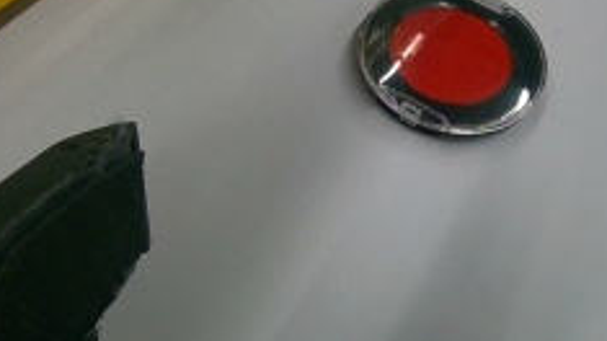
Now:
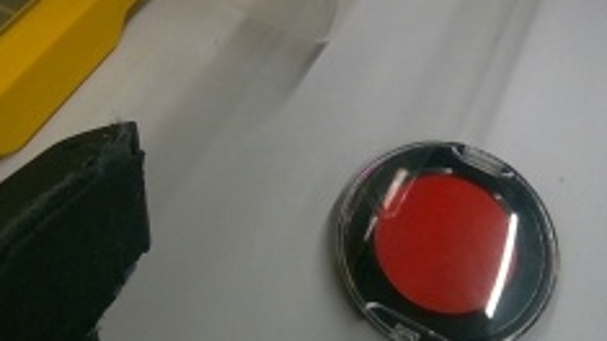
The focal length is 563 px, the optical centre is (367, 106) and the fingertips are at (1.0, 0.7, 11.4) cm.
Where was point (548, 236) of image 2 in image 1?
[540, 58]
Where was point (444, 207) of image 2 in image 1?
[452, 30]
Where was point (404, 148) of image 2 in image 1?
out of view
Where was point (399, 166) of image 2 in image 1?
out of view
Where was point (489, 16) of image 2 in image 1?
out of view
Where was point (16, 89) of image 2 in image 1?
out of view
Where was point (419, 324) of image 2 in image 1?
[423, 104]
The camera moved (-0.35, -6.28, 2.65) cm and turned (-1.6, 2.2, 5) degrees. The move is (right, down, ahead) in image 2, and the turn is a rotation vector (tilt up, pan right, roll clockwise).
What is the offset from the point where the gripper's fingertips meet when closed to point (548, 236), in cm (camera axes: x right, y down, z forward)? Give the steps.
In image 1: (540, 58)
Lens distortion: small
With the camera's turn undone = (540, 58) rotated by (1.6, -2.2, -5) degrees = (512, 29)
Shift in y = 29 - 236 = -207 px
Pixels from centre = 29 - 106 = -77 px
Depth = (focal length * move down - pixels from centre * move ahead) / shift = (563 * (-6.28) - (-77) * 2.65) / (-207) = (-3535.64 - (-204.05)) / (-207) = -3331.59 / (-207) = 16.1 cm
Right of the camera = (x - centre x) * depth / focal length = (548 - 367) * 16.1 / 563 = 5.2 cm
Down from the camera = (y - centre y) * depth / focal length = (236 - 106) * 16.1 / 563 = 3.7 cm
From the fingertips = (right, down, depth) - fingertips = (5.2, 3.7, 16.1) - (1.0, 0.7, 11.4) = (4.2, 3.0, 4.7) cm
If I closed now, would that point be between the fingertips? no
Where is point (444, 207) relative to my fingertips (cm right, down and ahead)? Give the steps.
In image 1: (452, 30)
Lens distortion: small
With the camera's turn undone = (452, 30) rotated by (1.6, -2.2, -5) degrees = (423, 8)
Shift in y = 8 - 207 = -199 px
Pixels from centre = 8 - 106 = -98 px
Depth = (focal length * move down - pixels from centre * move ahead) / shift = (563 * (-6.28) - (-98) * 2.65) / (-199) = (-3535.64 - (-259.7)) / (-199) = -3275.94 / (-199) = 16.5 cm
Right of the camera = (x - centre x) * depth / focal length = (444 - 367) * 16.5 / 563 = 2.3 cm
Down from the camera = (y - centre y) * depth / focal length = (207 - 106) * 16.5 / 563 = 3.0 cm
From the fingertips = (right, down, depth) - fingertips = (2.3, 3.0, 16.5) - (1.0, 0.7, 11.4) = (1.3, 2.3, 5.1) cm
If I closed now, would that point be between the fingertips? no
